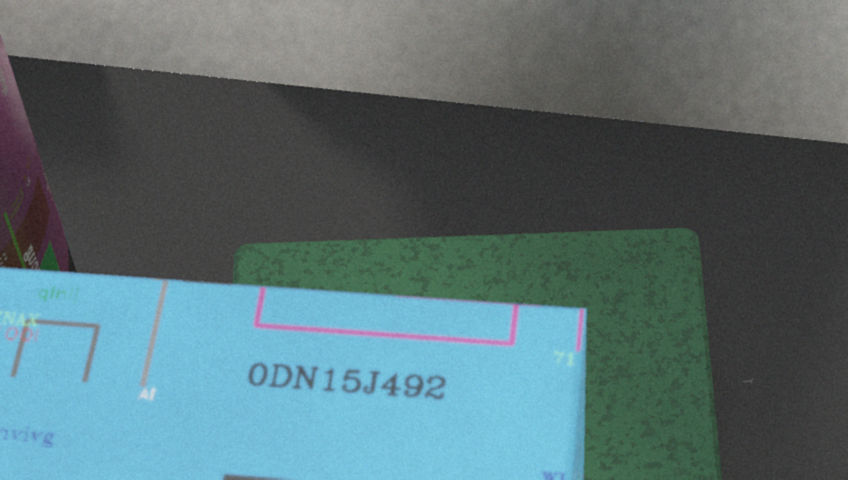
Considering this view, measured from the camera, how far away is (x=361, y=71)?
1.656 feet

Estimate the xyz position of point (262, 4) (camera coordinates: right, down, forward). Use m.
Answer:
(-0.036, -0.053, 0.491)

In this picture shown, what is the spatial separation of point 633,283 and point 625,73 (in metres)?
0.07

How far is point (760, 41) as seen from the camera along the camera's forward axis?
0.47 m

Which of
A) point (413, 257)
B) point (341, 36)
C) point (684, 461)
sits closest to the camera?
point (684, 461)

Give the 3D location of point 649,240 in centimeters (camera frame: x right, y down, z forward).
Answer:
(4.5, 0.0, 43.5)

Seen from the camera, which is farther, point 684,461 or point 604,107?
point 604,107

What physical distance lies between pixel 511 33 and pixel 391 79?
35 mm

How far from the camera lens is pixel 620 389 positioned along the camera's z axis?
41.6 centimetres

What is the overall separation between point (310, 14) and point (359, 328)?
218 mm

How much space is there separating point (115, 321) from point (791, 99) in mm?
239

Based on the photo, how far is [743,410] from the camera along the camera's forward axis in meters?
0.46

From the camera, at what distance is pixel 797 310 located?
471mm

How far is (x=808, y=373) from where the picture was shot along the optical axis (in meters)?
0.46

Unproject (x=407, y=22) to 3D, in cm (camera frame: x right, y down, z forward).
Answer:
(-0.4, -4.8, 48.7)

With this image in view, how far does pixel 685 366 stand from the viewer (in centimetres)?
41.8

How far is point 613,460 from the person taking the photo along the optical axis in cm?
40.7

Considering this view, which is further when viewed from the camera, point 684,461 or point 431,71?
point 431,71

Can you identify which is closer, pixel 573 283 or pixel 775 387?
pixel 573 283

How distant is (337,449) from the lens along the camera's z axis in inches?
10.72

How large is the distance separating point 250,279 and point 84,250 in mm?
69

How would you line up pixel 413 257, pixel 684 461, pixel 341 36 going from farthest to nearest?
pixel 341 36 → pixel 413 257 → pixel 684 461
